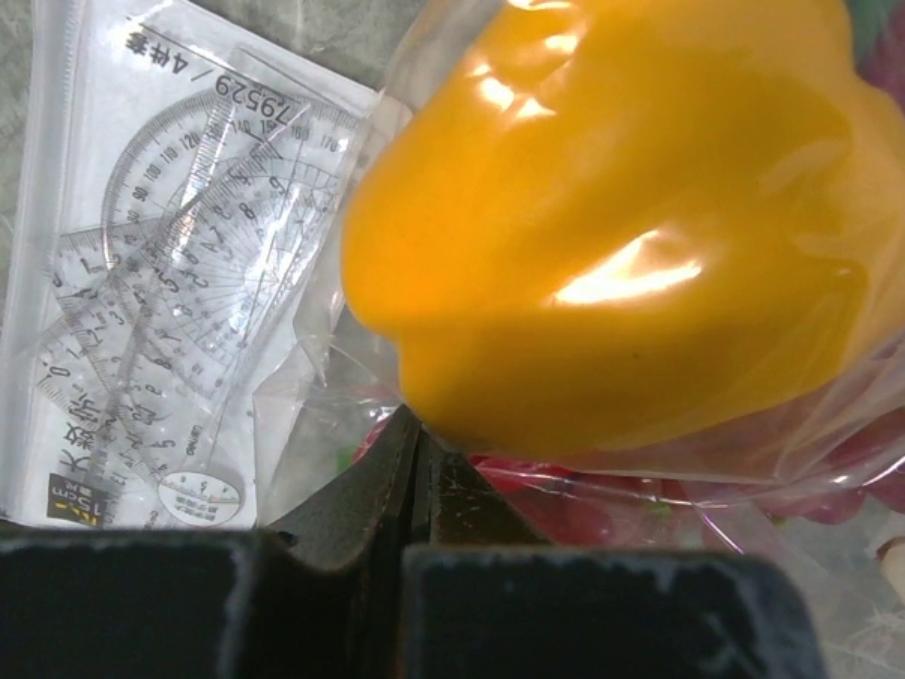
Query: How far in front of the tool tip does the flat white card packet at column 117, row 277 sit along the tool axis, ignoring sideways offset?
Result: ~3.5 cm
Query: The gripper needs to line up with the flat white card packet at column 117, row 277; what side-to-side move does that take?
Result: left: 8.0 cm
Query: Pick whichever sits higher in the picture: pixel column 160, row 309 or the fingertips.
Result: pixel column 160, row 309
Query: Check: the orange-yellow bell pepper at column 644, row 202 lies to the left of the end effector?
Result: no
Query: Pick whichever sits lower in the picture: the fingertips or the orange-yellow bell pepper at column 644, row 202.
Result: the fingertips
